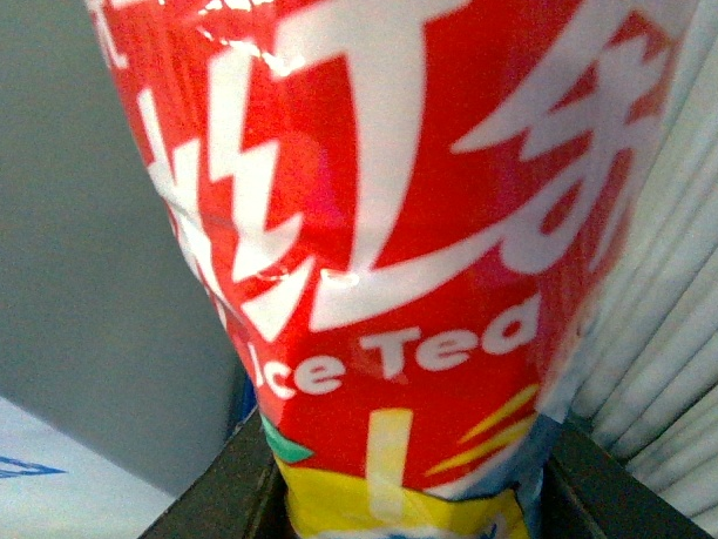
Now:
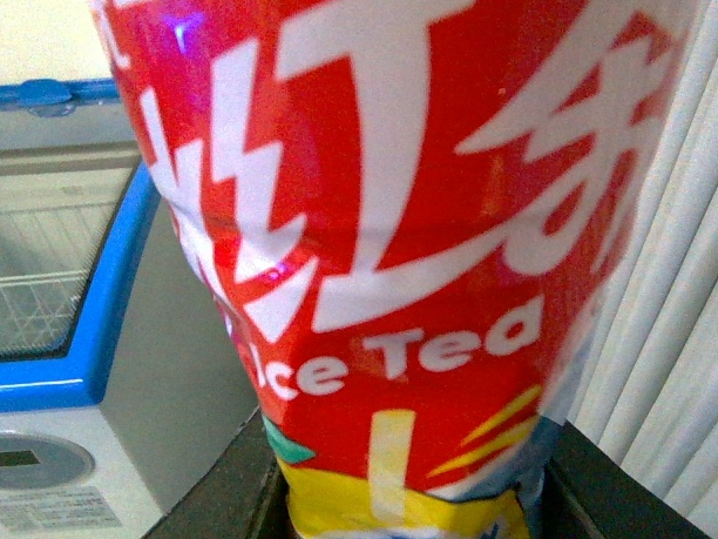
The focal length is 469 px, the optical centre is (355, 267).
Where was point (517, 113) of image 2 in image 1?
moved
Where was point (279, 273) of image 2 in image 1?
moved
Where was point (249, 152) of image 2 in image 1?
moved
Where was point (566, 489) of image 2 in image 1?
on the gripper
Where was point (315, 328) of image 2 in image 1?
moved
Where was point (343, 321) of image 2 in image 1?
moved
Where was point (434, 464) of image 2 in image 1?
moved
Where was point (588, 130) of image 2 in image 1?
moved
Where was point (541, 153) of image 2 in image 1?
moved
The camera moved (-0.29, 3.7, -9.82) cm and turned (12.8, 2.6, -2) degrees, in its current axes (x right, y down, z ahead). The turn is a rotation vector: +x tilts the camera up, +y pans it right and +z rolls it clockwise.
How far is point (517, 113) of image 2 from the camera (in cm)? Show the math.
Same point in image 1: it moved, so can't triangulate
Estimated depth: about 4.6 cm
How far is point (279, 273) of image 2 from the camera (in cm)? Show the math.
Same point in image 1: it moved, so can't triangulate
Estimated depth: about 5.5 cm
